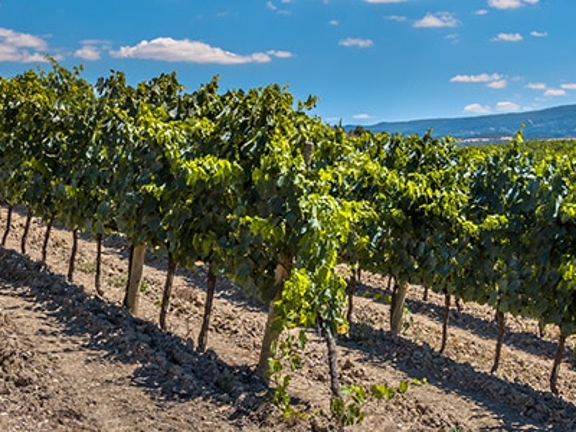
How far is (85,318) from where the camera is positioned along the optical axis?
1230 centimetres

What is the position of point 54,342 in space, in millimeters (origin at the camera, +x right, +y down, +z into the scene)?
(-2833, 1529, 11251)

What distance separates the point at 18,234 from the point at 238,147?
12188 mm

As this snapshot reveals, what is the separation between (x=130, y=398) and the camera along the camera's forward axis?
30.5ft

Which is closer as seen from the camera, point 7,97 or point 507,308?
point 507,308

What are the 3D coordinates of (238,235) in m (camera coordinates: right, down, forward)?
(-0.54, 0.21, 10.12)

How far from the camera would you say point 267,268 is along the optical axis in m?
10.3

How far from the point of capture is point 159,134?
11.2 metres

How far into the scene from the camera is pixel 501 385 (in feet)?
39.5

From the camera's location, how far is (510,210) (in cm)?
1233

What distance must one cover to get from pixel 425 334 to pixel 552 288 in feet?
16.2

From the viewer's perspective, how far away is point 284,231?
9.32m

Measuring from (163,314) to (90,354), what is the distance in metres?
1.58

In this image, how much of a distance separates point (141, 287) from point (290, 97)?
239 inches

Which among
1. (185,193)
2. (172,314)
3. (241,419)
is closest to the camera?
(241,419)

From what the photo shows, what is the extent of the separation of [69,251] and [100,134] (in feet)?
19.7

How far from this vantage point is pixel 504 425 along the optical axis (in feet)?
33.5

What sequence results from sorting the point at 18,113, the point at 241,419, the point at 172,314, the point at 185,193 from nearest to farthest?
1. the point at 241,419
2. the point at 185,193
3. the point at 172,314
4. the point at 18,113

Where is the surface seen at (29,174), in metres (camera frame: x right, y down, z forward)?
(-4.68, -0.74, 16.85)

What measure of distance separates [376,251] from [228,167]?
5.10 m

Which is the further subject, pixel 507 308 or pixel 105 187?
pixel 105 187

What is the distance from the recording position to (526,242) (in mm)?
11592

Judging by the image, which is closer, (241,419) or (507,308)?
(241,419)
